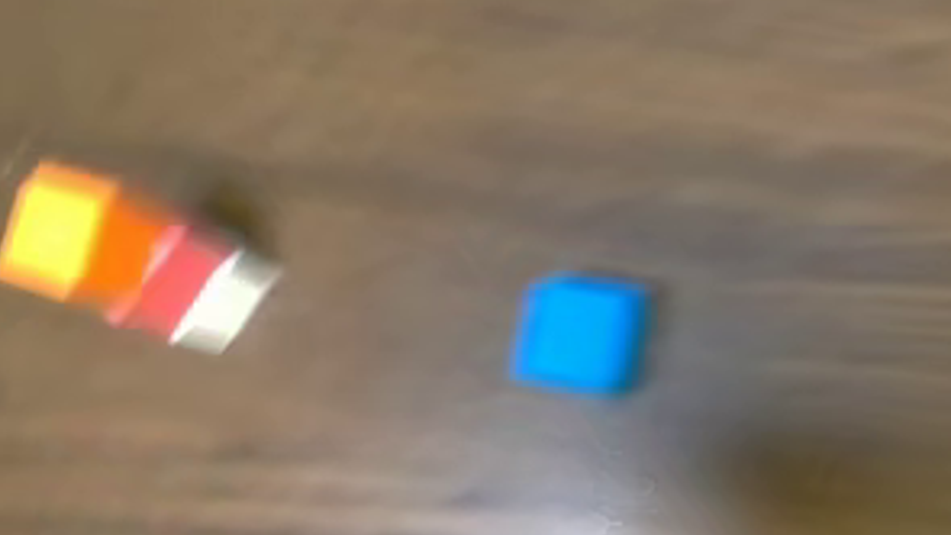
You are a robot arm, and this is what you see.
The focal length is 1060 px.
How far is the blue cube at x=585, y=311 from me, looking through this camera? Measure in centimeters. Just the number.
28.8
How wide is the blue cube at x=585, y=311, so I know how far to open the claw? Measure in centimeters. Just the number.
3.3
